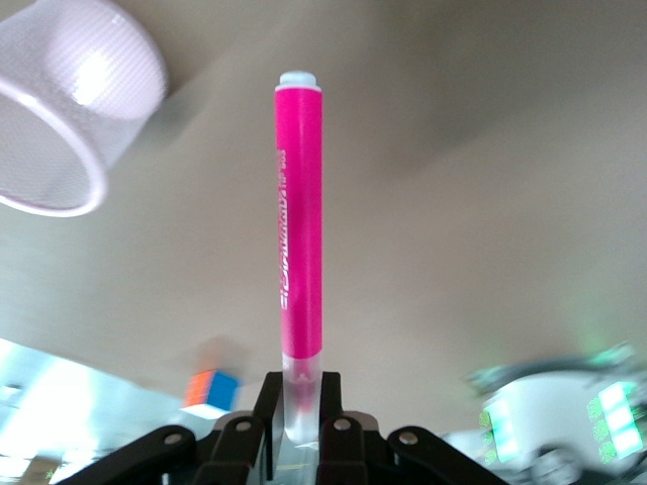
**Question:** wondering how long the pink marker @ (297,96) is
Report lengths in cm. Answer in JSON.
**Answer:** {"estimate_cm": 13.0}

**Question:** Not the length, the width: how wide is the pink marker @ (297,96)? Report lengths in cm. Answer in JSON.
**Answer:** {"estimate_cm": 1.4}

